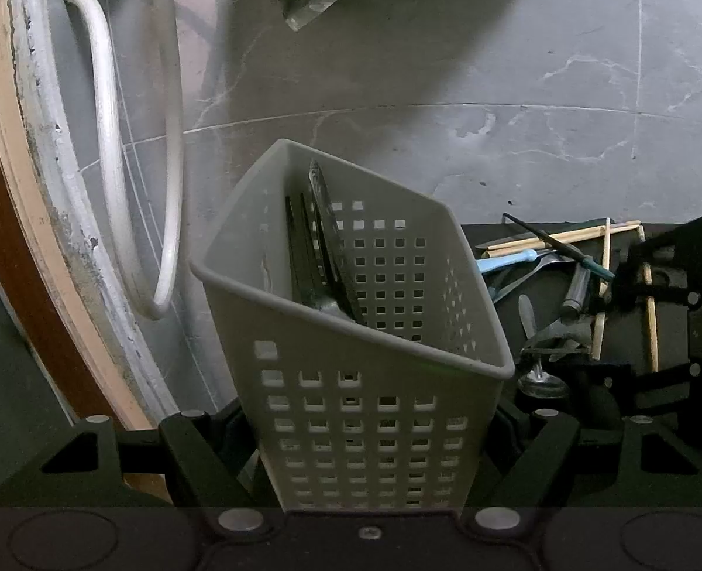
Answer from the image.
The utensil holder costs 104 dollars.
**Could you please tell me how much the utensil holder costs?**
104 dollars

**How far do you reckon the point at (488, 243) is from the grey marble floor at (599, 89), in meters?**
0.219

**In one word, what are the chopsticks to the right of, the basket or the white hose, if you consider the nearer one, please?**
Basket

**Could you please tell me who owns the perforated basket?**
The photo can't show that.

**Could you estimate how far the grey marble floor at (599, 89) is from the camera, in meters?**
0.387

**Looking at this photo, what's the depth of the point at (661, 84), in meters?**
0.368

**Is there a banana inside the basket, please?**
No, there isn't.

